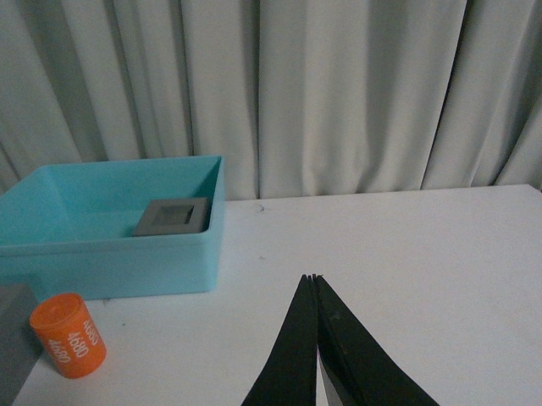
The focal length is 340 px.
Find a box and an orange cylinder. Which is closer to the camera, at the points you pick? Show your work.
Box: at (70, 216), depth ≈ 62.6 cm
Orange cylinder: at (63, 323), depth ≈ 31.4 cm
Compare the depths: 31.4 < 62.6
Answer: orange cylinder
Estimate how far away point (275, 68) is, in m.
0.512
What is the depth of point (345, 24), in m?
0.500
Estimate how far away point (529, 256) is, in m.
0.498
